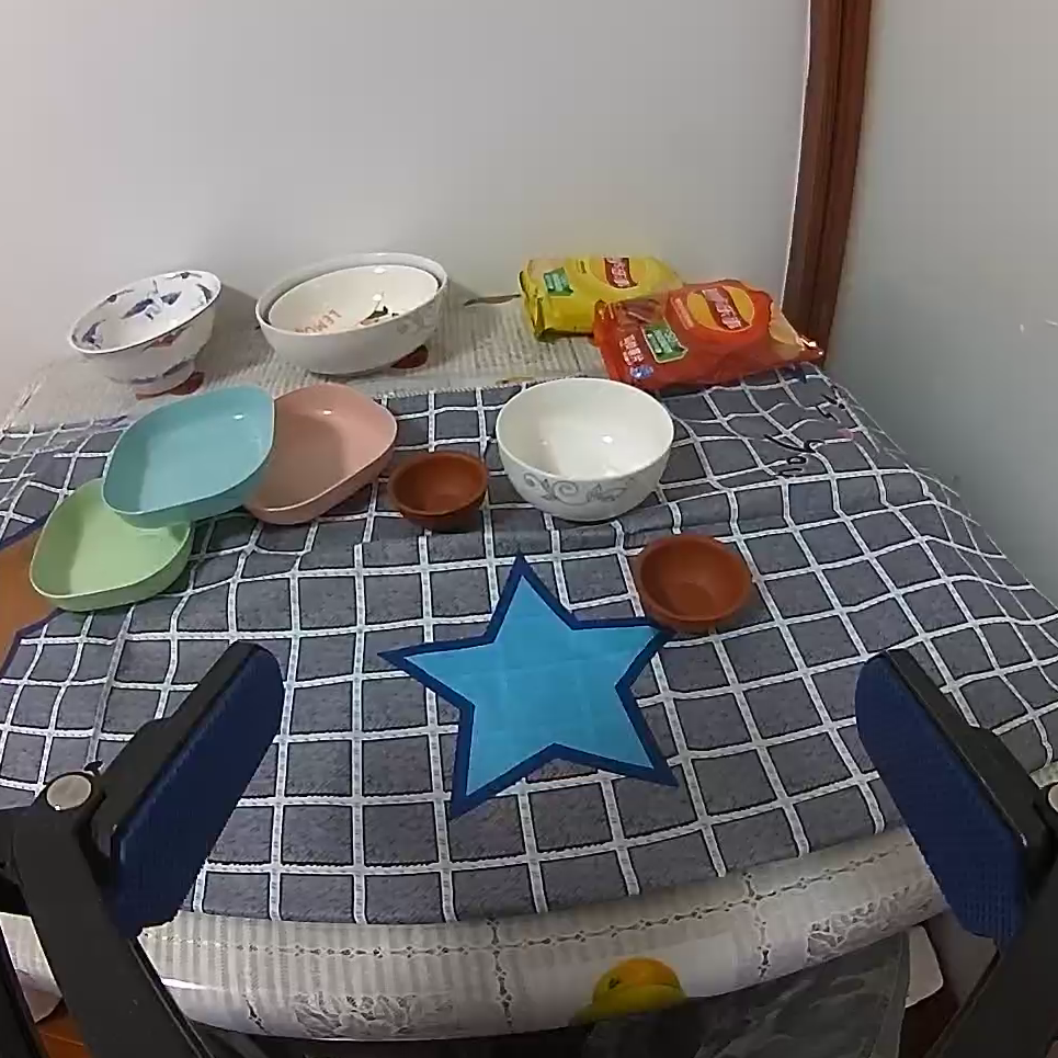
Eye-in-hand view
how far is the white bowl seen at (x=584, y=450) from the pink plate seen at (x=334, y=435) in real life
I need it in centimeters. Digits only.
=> 21.2
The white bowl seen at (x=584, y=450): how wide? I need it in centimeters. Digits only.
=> 11.9
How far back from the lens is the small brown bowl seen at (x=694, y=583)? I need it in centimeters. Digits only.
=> 41.5
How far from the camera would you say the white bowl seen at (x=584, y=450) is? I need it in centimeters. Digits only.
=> 50.8
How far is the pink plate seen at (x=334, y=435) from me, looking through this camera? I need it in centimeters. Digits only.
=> 54.4
